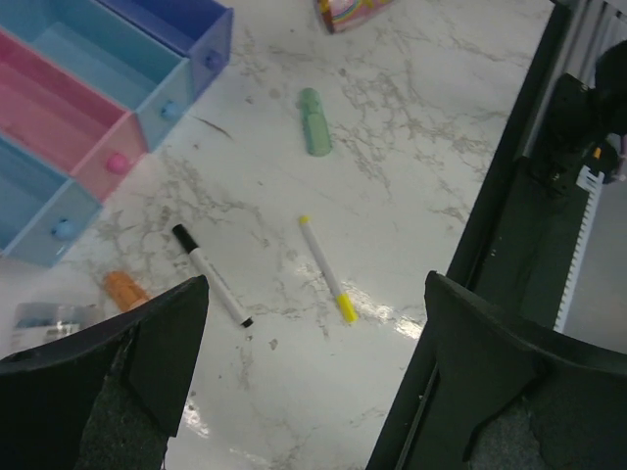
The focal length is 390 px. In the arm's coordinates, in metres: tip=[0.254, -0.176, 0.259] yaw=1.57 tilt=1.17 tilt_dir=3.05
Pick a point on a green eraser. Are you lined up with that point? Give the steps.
Green eraser: at (314, 122)
Going straight down, the gripper lands at: (267, 323)
Error right in the image ~ 0.046 m
Error up in the image ~ 0.224 m
Image right, in the arm's axes = (cos(yaw), sin(yaw)) = (cos(1.57), sin(1.57)) = (0.001, 1.000)
Image up, in the arm's axes = (-sin(yaw), cos(yaw)) = (-1.000, 0.001)
Move = error right * image right + error up * image up = 0.046 * (0.001, 1.000) + 0.224 * (-1.000, 0.001) = (-0.224, 0.046) m
Target = tip + move = (0.254, -0.176) + (-0.224, 0.046) = (0.030, -0.130) m
Length of the move = sqrt((-0.224)**2 + 0.046**2) = 0.229 m
Lined up (within 0.02 m)? 0.229 >= 0.02, so no
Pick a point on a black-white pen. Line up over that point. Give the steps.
Black-white pen: at (201, 261)
Going straight down, the gripper lands at: (267, 323)
Error right in the image ~ -0.067 m
Error up in the image ~ 0.058 m
Image right, in the arm's axes = (cos(yaw), sin(yaw)) = (cos(1.57), sin(1.57)) = (0.001, 1.000)
Image up, in the arm's axes = (-sin(yaw), cos(yaw)) = (-1.000, 0.001)
Move = error right * image right + error up * image up = -0.067 * (0.001, 1.000) + 0.058 * (-1.000, 0.001) = (-0.058, -0.067) m
Target = tip + move = (0.254, -0.176) + (-0.058, -0.067) = (0.196, -0.243) m
Length of the move = sqrt((-0.058)**2 + (-0.067)**2) = 0.089 m
Already lined up (within 0.02 m)? 0.089 >= 0.02, so no
